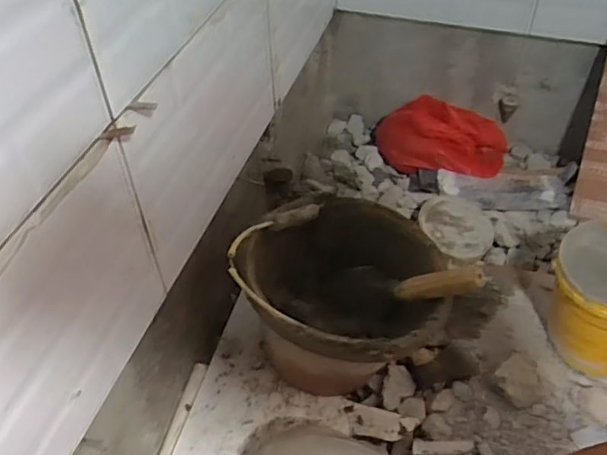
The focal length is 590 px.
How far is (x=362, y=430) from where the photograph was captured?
84.6cm

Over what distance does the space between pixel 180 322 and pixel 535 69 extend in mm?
920

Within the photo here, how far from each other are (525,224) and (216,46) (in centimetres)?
77.4

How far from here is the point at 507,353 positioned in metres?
1.011

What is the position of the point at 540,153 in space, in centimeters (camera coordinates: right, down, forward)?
(56.0, -17.4, 136.5)

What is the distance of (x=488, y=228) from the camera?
119.4 cm

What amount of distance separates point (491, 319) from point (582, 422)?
0.732 feet

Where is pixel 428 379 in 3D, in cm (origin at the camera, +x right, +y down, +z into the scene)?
(20.3, 24.6, 94.0)

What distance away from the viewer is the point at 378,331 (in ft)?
3.029

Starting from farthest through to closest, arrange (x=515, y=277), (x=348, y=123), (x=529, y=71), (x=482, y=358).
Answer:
(x=348, y=123) → (x=529, y=71) → (x=515, y=277) → (x=482, y=358)

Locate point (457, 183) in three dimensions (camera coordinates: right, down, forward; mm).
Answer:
(350, -100, 1317)

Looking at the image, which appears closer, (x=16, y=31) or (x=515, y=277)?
(x=16, y=31)

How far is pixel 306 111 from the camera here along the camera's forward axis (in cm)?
141.8

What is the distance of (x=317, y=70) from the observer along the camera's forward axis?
4.226 ft

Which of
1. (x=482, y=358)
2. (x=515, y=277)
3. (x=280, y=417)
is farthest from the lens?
(x=515, y=277)

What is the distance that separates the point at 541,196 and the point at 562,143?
17.2 centimetres

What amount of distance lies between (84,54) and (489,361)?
79.8 centimetres

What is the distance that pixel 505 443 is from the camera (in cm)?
88.9

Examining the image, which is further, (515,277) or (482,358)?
(515,277)

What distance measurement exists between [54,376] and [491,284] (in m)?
0.805

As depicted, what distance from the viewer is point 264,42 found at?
0.904 meters

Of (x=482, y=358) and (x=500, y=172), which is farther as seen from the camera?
(x=500, y=172)

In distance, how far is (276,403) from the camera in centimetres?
86.7
